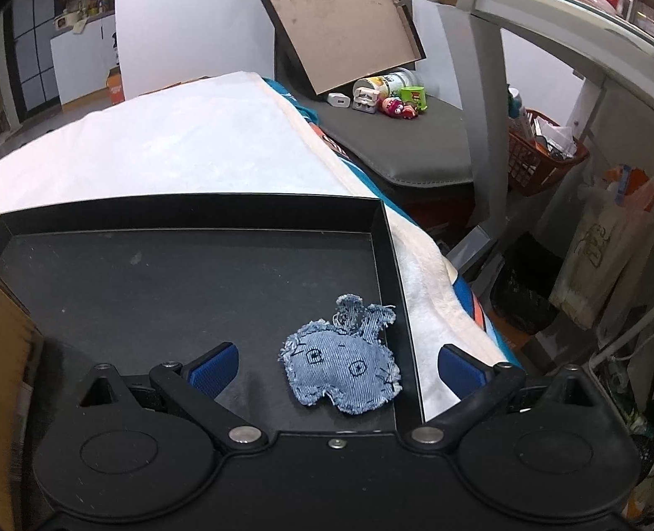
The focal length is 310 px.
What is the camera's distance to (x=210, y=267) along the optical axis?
21.2 cm

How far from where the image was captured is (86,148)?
1.172 ft

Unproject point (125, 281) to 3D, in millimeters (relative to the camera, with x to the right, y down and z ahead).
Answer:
(-151, 11, 198)

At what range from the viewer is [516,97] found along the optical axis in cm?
29.2

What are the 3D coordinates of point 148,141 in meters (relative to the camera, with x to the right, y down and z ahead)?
(-0.250, -0.173, 0.358)

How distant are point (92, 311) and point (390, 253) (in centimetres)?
21.8

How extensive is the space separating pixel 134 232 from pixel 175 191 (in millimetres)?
73

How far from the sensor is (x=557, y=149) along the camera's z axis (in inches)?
16.21

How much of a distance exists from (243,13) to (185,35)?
0.291 metres

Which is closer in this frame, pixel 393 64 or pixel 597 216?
pixel 597 216

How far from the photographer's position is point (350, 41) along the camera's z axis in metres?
0.540

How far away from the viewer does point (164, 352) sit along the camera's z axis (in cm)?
16.9

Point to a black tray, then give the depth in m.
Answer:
[162,213], 0.221 m

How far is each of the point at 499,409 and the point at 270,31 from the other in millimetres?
1659

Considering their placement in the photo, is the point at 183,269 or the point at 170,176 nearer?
the point at 183,269

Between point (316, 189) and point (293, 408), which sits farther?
point (316, 189)

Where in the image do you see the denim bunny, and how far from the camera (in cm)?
(343,362), 15.7 cm

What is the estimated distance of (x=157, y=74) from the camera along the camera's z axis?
1088 millimetres

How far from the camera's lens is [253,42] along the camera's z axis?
3.909 feet
